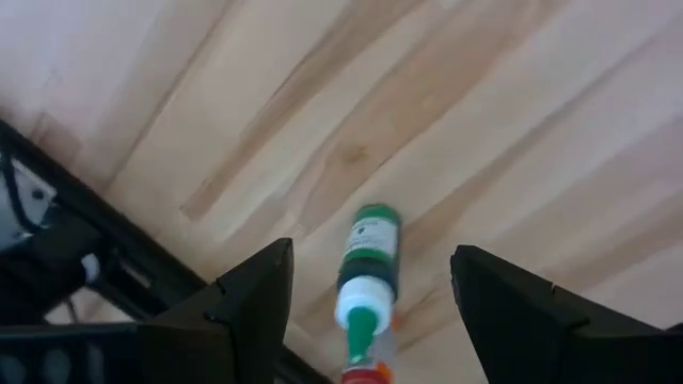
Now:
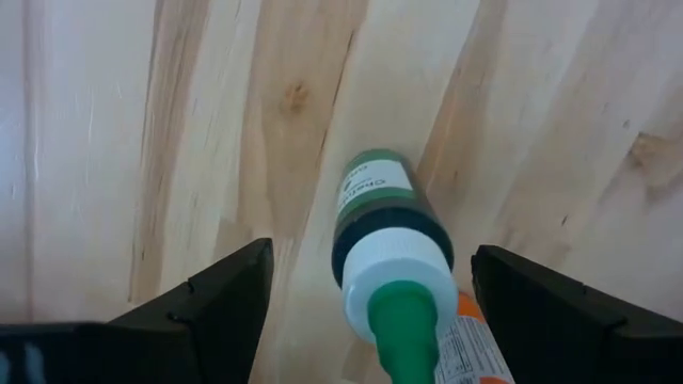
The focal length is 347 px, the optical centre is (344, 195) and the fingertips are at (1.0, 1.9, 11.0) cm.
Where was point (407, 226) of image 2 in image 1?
[379, 277]
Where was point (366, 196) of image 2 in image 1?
[369, 251]
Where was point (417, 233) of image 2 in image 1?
[383, 283]
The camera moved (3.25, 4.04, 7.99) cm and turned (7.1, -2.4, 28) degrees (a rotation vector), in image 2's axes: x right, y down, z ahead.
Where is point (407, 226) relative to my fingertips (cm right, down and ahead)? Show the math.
In image 1: (379, 277)
Lens distortion: small
Corrected for the turn = (379, 277) rotated by (-7.1, 2.4, -28) degrees = (441, 292)
Shift in y = 292 − 226 = 66 px
Pixels from centre = 292 − 195 = 97 px
Depth = (focal length × move down − pixels from centre × move ahead) / shift = (347 × 4.04 − 97 × 7.99) / 66 = (1401.88 − 775.03) / 66 = 626.85 / 66 = 9.5 cm
Right of the camera = (x − centre x) × depth / focal length = (407 − 344) × 9.5 / 347 = 1.7 cm
Down from the camera = (y − centre y) × depth / focal length = (226 − 195) × 9.5 / 347 = 0.8 cm
Offset = (right, down, depth) − fingertips = (1.7, 0.8, 9.5) − (1.0, 1.9, 11.0) = (0.7, -1.1, -1.5) cm
Would the fingertips close on that exact spot? maybe
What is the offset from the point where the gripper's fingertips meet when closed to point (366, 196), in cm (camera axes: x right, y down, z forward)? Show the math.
In image 1: (369, 251)
Lens distortion: small
Corrected for the turn = (369, 251) rotated by (-7.1, 2.4, -28) degrees = (419, 272)
Shift in y = 272 − 196 = 76 px
Pixels from centre = 272 − 195 = 77 px
Depth = (focal length × move down − pixels from centre × move ahead) / shift = (347 × 4.04 − 77 × 7.99) / 76 = (1401.88 − 615.23) / 76 = 786.65 / 76 = 10.4 cm
Right of the camera = (x − centre x) × depth / focal length = (366 − 344) × 10.4 / 347 = 0.7 cm
Down from the camera = (y − centre y) × depth / focal length = (196 − 195) × 10.4 / 347 = 0.0 cm
Offset = (right, down, depth) − fingertips = (0.7, 0.0, 10.4) − (1.0, 1.9, 11.0) = (-0.3, -1.9, -0.6) cm
Would the fingertips close on that exact spot? no
